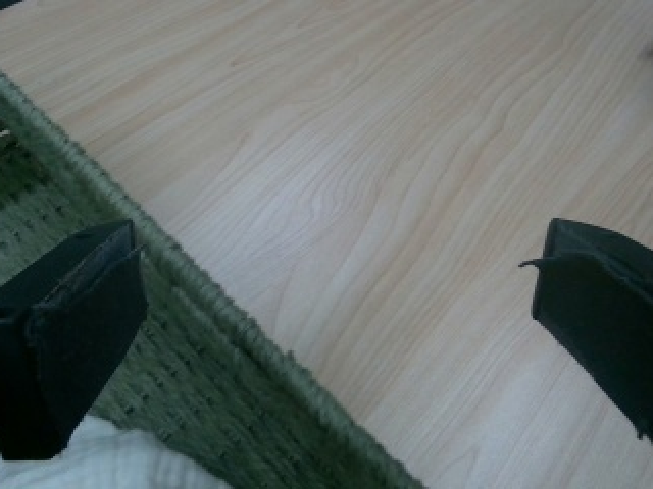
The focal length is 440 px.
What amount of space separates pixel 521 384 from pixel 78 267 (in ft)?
0.768

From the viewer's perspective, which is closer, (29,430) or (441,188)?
(29,430)

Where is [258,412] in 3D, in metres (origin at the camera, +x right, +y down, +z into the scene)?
(-0.033, 0.081, 0.212)

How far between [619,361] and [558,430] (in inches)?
7.37

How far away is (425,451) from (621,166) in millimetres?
255

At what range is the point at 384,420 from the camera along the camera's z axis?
0.224 m

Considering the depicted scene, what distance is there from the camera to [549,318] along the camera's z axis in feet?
0.299

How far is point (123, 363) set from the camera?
21.7cm

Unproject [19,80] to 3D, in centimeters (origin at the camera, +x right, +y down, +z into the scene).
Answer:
(-23.1, -12.3, 31.8)

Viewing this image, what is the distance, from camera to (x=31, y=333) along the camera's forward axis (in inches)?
2.31

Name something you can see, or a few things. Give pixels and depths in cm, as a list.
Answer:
- white cloth [117,463]: 16.2 cm

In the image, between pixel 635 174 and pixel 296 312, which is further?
pixel 635 174

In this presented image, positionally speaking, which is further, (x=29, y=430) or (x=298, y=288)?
(x=298, y=288)

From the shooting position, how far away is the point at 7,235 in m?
0.249

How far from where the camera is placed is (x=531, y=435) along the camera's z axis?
0.228 meters

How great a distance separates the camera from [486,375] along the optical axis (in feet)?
0.791

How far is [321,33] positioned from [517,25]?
18.5 cm

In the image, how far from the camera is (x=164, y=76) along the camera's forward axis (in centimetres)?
33.3
